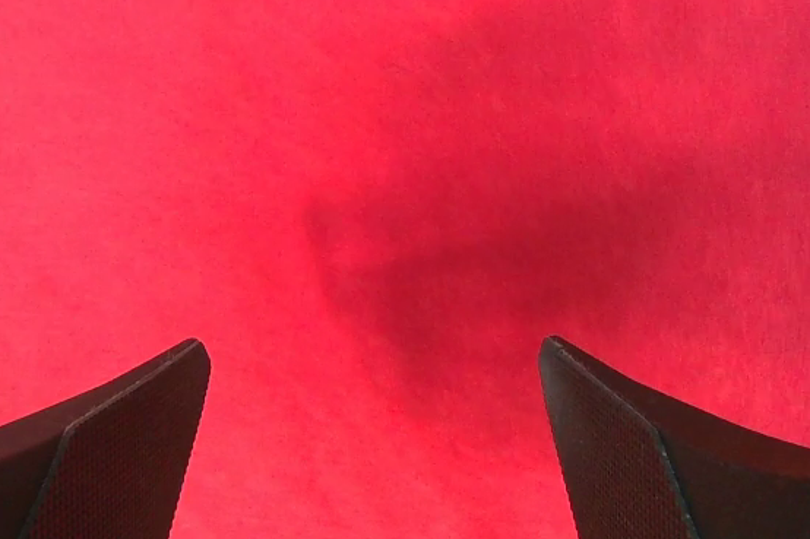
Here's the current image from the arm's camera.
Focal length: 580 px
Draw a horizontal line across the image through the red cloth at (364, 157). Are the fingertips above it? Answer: No.
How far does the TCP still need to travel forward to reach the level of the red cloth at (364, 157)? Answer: ~58 mm.
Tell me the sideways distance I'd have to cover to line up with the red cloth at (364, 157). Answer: Left: 2 mm.
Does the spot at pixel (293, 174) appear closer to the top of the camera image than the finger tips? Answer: Yes.
